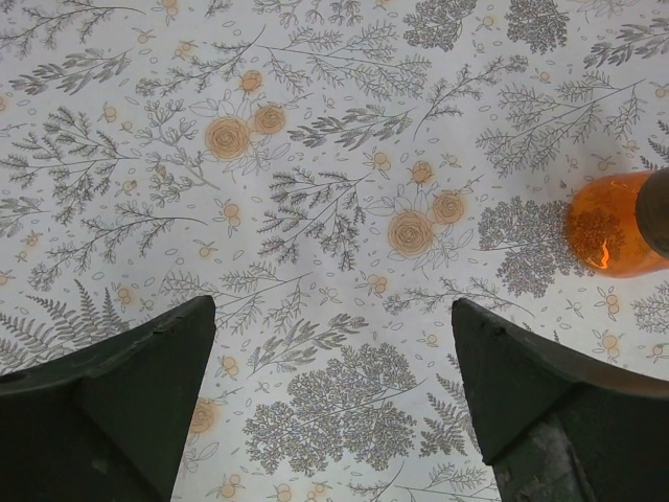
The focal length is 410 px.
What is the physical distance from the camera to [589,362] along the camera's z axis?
0.09 m

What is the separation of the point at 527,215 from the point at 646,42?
19.9 centimetres

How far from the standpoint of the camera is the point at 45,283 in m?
0.35

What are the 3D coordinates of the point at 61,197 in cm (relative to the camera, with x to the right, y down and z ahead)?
(-24.2, -5.1, 35.5)

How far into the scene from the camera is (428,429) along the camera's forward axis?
34.5 cm

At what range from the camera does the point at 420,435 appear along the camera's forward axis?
0.34m

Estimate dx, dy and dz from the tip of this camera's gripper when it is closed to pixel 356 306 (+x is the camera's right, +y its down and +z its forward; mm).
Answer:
(20, 25, 202)

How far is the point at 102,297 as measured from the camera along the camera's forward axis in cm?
34.9

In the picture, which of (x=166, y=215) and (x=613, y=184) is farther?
(x=166, y=215)

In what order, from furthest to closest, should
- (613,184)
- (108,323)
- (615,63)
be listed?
(615,63)
(108,323)
(613,184)

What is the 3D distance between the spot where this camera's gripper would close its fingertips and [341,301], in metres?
0.20

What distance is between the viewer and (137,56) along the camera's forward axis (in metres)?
0.36

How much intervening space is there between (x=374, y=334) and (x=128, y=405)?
10.85 inches

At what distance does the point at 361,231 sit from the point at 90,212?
0.24 m

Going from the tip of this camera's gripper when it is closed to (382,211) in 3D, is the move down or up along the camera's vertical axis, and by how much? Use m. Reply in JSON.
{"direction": "up", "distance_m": 0.057}

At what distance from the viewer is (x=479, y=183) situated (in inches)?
14.19

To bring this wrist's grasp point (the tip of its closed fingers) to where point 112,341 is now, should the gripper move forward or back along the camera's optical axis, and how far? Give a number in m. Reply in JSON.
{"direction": "back", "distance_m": 0.049}

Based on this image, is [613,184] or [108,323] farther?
[108,323]

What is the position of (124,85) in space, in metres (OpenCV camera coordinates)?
(-0.190, -0.152, 0.362)

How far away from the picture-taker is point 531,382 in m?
0.09

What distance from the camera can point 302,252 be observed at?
0.35 metres

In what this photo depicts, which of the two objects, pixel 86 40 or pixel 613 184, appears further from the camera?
pixel 86 40

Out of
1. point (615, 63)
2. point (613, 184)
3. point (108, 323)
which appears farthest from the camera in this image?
point (615, 63)

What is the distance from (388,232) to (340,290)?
65 millimetres

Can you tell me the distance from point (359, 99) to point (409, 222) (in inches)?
4.67

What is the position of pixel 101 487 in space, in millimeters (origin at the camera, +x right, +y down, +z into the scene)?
(-47, 46, 80)

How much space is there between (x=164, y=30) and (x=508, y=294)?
388 mm
